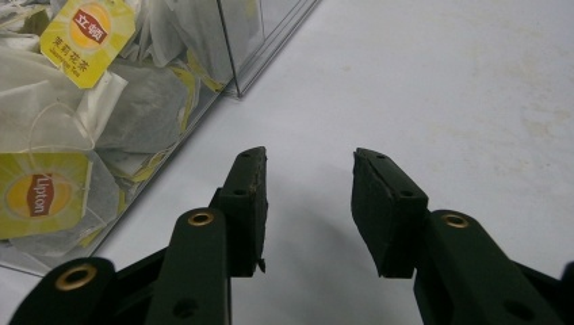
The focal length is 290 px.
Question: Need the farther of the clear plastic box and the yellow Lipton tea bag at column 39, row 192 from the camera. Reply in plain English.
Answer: The clear plastic box.

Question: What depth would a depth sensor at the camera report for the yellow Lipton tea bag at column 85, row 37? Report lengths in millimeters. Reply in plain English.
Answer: Its depth is about 101 millimetres.

